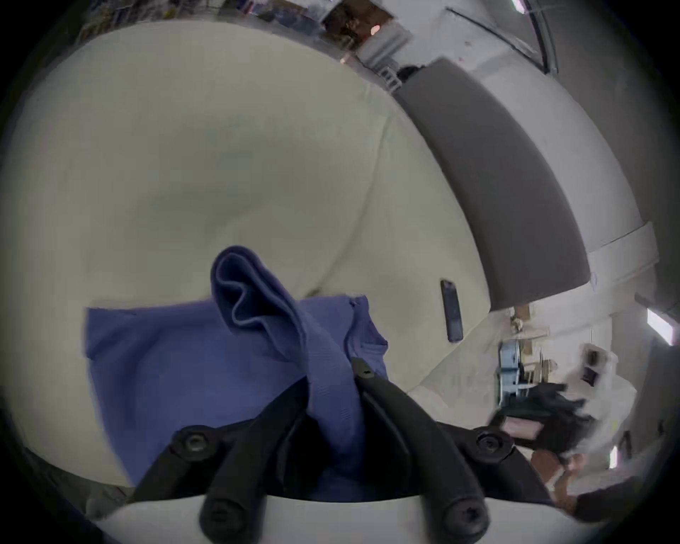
**Question:** i need the depth for the surface at (454, 153)
(Unit: centimetres) No need to be exact. Just the number.
**Answer:** 77

**Question:** Compute the depth of the surface at (349, 287) in camera coordinates. (Unit: centimetres) No need to be exact. Just the number.
**Answer:** 27

**Question:** Judging from the image, how far is the surface at (402, 119) from the surface at (454, 153)? (Unit: centimetres) No need to be exact. Just the number.
**Answer:** 31

**Question:** What's the distance to the surface at (402, 119) from the camera position? (Unit: centimetres) No need to be exact. Just the number.
**Answer:** 78

